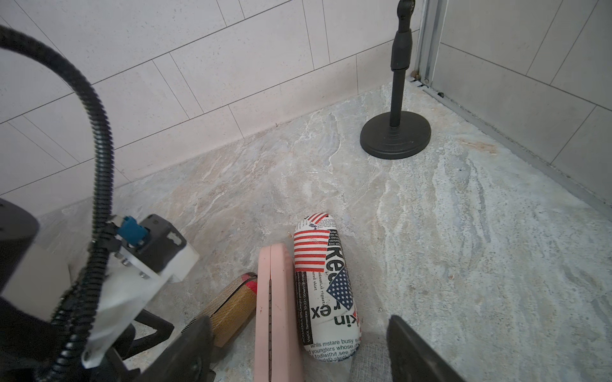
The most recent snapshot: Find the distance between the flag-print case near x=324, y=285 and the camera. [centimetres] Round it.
23 cm.
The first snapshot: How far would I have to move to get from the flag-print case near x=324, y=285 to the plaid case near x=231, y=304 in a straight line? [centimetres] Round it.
10 cm.
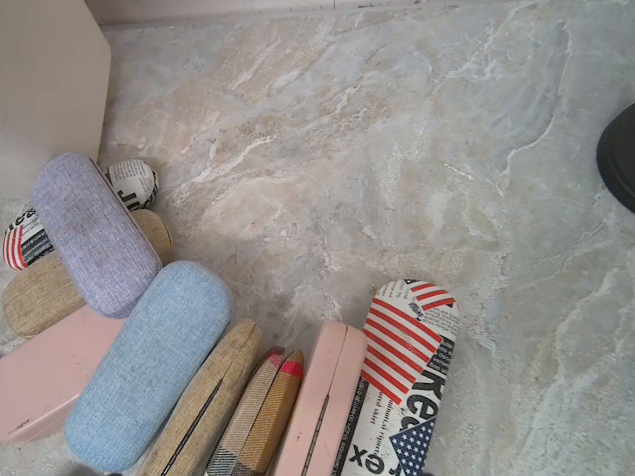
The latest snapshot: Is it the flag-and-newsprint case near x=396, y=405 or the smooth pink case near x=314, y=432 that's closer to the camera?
The smooth pink case.
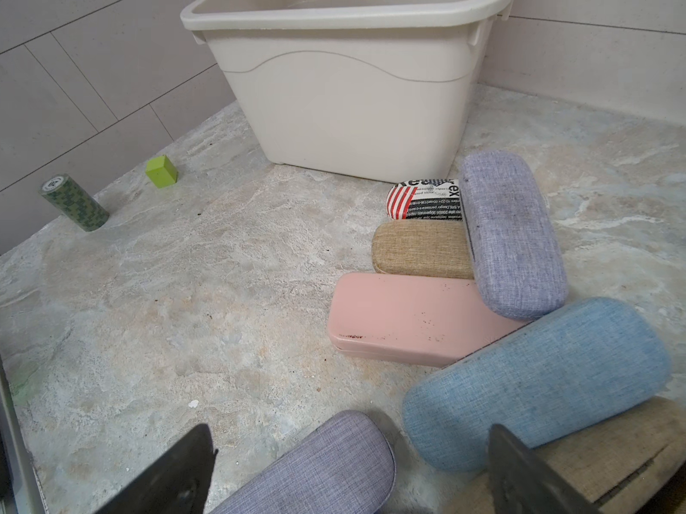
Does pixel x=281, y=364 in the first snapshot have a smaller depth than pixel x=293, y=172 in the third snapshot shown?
Yes.
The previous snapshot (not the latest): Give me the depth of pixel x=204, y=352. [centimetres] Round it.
23 cm.
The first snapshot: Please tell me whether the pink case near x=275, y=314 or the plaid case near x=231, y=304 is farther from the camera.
The plaid case.
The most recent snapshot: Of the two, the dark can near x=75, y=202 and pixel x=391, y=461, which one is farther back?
The dark can near x=75, y=202.
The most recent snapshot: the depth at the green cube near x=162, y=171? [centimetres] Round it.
46 cm.
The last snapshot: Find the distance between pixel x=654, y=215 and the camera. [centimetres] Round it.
29 cm.
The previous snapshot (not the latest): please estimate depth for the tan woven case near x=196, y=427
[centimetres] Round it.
21 cm.
